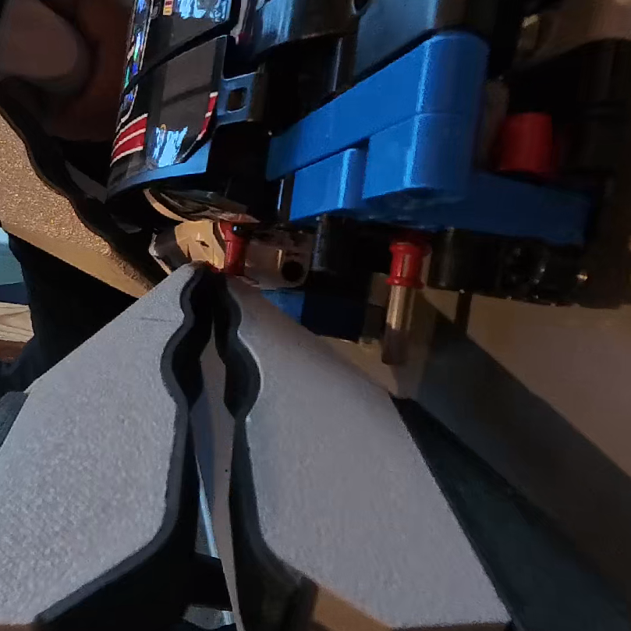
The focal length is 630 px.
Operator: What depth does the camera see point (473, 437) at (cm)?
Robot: 13.0 cm
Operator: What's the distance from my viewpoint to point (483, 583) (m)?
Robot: 0.072 m
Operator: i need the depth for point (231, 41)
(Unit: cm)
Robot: 11.1 cm
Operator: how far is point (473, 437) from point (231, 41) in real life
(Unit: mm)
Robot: 87 mm
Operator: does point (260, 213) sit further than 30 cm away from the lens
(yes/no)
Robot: no
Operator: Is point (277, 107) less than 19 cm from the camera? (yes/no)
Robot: yes
